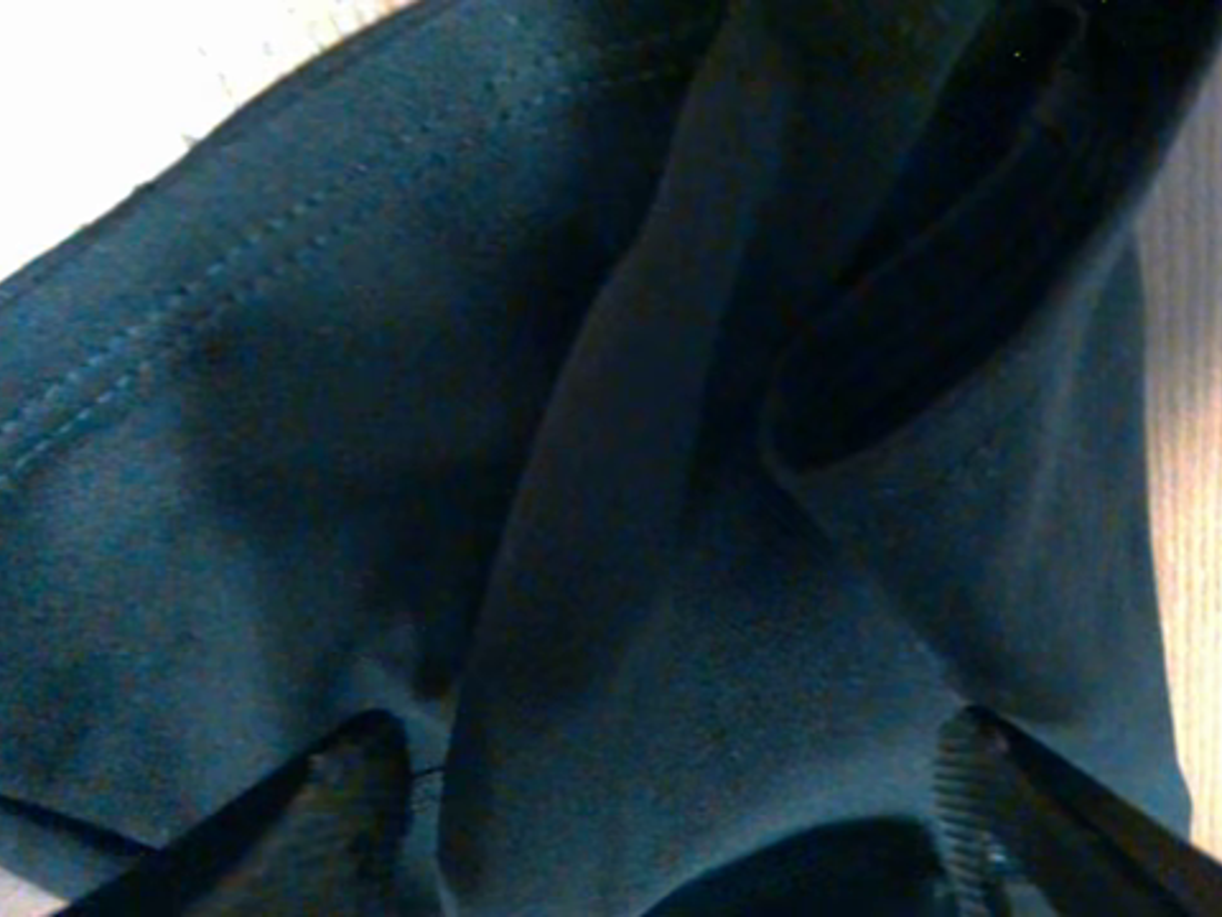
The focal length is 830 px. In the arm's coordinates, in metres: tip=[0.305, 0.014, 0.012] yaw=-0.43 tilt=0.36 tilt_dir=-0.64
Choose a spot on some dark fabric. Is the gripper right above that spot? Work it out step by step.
Dark fabric: pixel (701, 243)
Spot straight below the gripper: (618, 640)
Gap right in the picture: about 0.008 m
Gap up in the picture: about 0.054 m
Picture right, in the arm's axes = (cos(yaw), sin(yaw)) = (cos(-0.43), sin(-0.43)) = (0.909, -0.417)
Picture up, in the arm's axes = (-sin(yaw), cos(yaw)) = (0.417, 0.909)
Move = gap right * picture right + gap up * picture up = 0.008 * (0.909, -0.417) + 0.054 * (0.417, 0.909) = (0.030, 0.046) m
Target = tip + move = (0.305, 0.014) + (0.030, 0.046) = (0.335, 0.060) m
Length of the move = sqrt(0.030^2 + 0.046^2) = 0.055 m
Lined up (within 0.02 m)? 0.055 >= 0.02, so no
